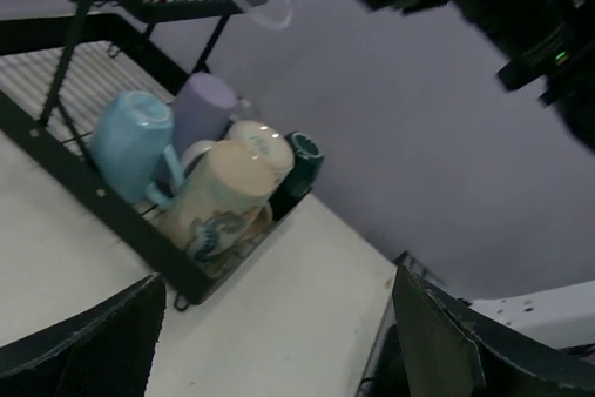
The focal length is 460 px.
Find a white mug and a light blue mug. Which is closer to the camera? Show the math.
White mug: pixel (262, 140), depth ≈ 55.1 cm
Light blue mug: pixel (134, 132), depth ≈ 45.9 cm
Depths: 45.9 < 55.1
Closer to the camera: light blue mug
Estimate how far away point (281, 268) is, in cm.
64.7
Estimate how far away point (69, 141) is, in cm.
54.7
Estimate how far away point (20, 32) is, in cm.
56.8
